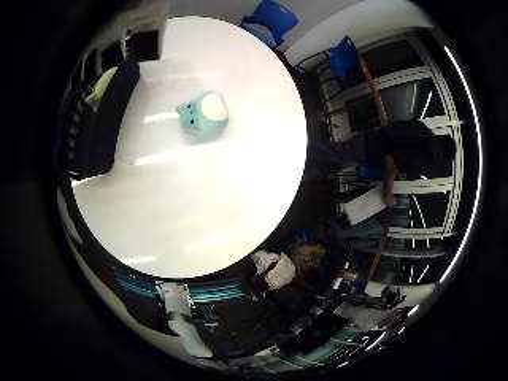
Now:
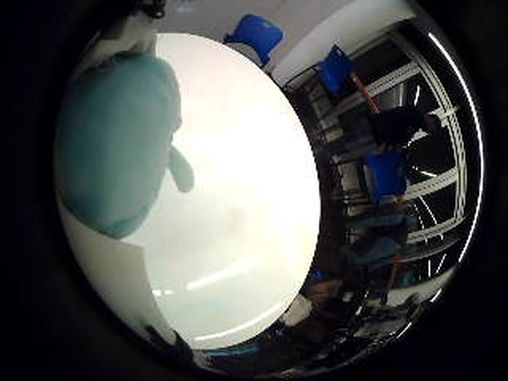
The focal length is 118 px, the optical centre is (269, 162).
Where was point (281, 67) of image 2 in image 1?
[294, 48]
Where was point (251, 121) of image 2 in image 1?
[262, 89]
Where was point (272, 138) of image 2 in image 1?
[275, 102]
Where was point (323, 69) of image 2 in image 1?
[333, 55]
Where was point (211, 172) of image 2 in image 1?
[237, 114]
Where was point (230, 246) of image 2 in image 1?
[242, 159]
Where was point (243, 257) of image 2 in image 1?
[248, 170]
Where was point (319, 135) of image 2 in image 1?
[324, 117]
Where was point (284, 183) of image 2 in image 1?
[280, 132]
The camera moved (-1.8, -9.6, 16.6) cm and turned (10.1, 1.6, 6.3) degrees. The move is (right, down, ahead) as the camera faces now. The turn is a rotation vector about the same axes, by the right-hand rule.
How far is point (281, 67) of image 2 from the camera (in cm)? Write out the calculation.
In image 1: (294, 48)
Lens distortion: too large to triangulate
Estimated depth ~ 150.0 cm
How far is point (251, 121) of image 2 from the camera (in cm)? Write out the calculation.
In image 1: (262, 89)
Lens distortion: too large to triangulate
Estimated depth ~ 30.3 cm
